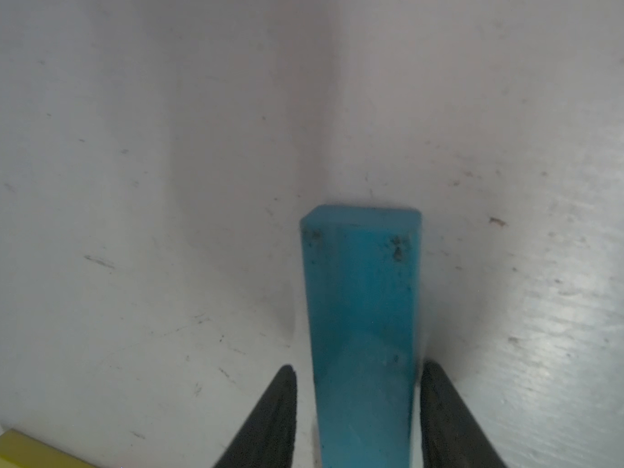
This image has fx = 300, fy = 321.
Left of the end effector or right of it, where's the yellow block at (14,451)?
left
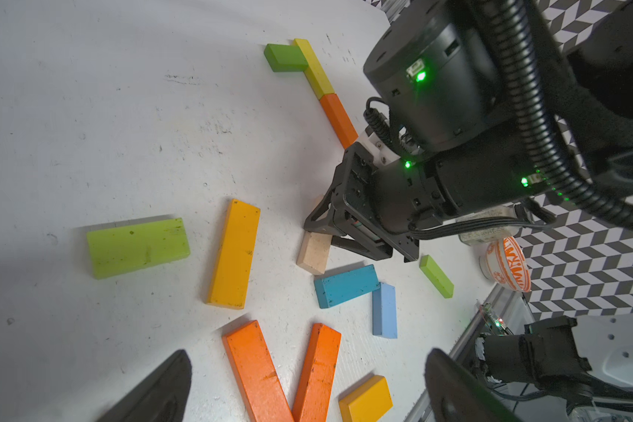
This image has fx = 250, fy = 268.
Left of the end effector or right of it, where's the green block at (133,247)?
left
